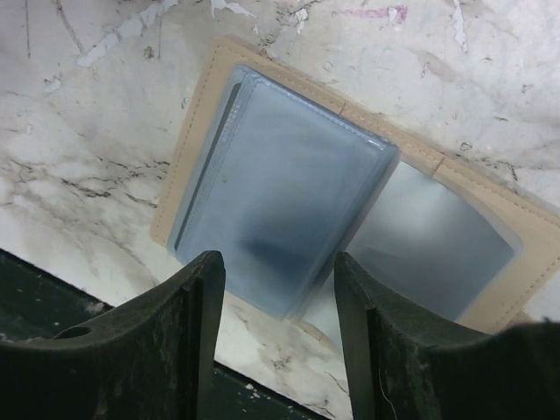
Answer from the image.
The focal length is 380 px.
Work out how far the point at column 211, row 96 is from the point at column 419, row 261. [centimeters] Number only.
=> 11.4
What distance is there between the point at column 211, row 112 and the point at column 225, row 241? [centimeters] Number only.
=> 5.7
Along the viewing direction, how far away is the point at column 225, row 241? [centimeters] Number only.
=> 17.1
Is the point at column 548, row 167 in excess of 8 centimeters from the lens? Yes or no?
=> yes
The point at column 211, row 96 — depth? [centimeters] Number only.
=> 16.4
